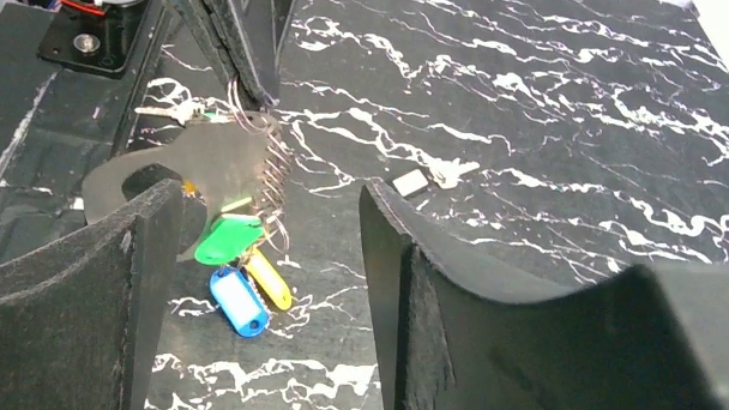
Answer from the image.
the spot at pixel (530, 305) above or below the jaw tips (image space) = below
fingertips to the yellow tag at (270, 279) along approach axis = 0.061 m
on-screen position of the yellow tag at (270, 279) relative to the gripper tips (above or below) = below
